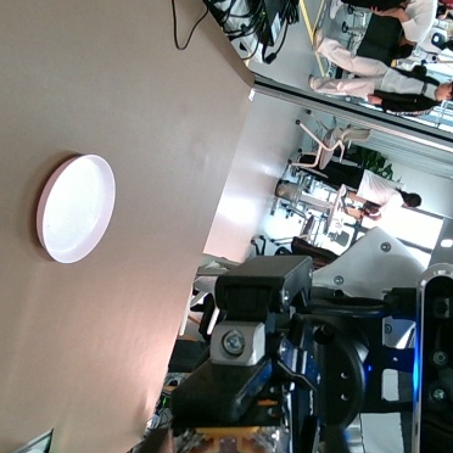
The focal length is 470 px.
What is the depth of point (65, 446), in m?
1.06
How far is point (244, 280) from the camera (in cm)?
13.9
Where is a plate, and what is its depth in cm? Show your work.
Location: (76, 205)
Edges: (51, 256), (100, 157)
Size in pixels = sqrt((100 - 51)**2 + (256 - 157)**2) = 110 px
True size ~ 18.5 cm
Depth = focal length * true size / size in pixels = 470 * 18.5 / 110 = 79.0 cm
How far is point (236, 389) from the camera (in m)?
0.12
